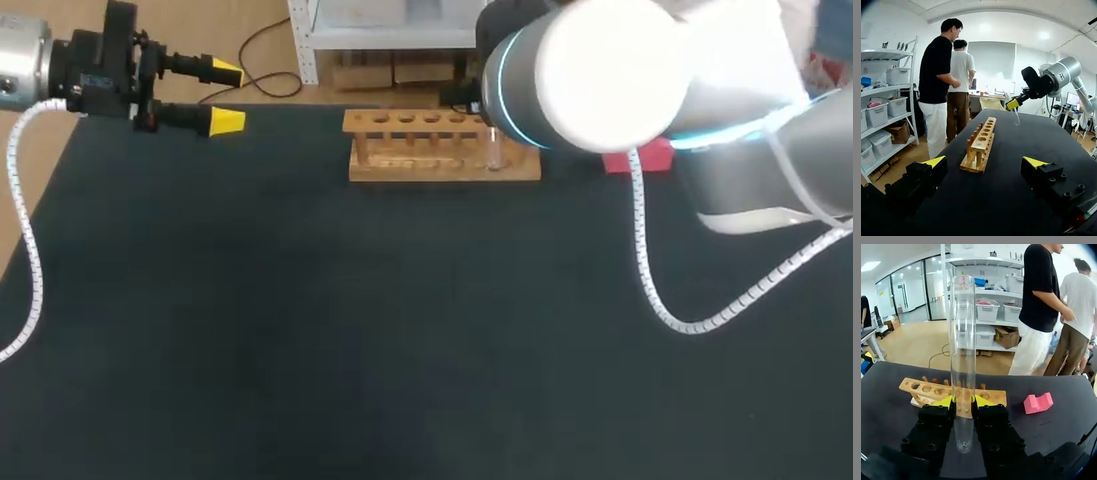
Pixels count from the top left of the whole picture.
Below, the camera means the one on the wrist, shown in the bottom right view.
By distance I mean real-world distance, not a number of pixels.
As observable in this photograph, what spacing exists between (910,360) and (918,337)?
87.7 centimetres

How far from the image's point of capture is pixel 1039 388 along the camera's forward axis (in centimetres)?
31.0

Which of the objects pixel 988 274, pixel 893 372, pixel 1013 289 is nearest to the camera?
pixel 893 372

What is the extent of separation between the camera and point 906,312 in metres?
3.32

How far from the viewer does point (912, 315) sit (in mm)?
3366

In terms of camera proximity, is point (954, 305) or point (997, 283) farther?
point (997, 283)

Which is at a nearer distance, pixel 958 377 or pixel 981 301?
pixel 958 377

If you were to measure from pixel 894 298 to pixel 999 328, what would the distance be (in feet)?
13.12

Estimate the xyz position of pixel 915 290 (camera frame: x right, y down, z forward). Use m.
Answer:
(-2.226, -2.639, 2.599)

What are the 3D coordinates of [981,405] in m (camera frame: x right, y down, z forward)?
(0.003, 0.039, 0.087)

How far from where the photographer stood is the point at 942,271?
849 mm

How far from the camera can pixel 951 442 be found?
179 millimetres

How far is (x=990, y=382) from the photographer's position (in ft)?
1.08

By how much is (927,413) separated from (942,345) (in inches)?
77.26

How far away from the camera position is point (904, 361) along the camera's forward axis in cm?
148.6

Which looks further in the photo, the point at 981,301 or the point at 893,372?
the point at 981,301

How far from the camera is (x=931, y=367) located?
143.7 cm

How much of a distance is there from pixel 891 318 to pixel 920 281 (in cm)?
167.6

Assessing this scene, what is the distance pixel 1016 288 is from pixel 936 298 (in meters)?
2.59

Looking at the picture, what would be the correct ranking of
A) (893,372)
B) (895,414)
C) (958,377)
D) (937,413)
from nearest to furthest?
(937,413) → (958,377) → (895,414) → (893,372)

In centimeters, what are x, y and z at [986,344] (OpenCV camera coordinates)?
(10.9, -26.8, 154.7)

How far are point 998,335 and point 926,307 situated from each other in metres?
2.67

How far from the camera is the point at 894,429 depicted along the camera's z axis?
0.539ft
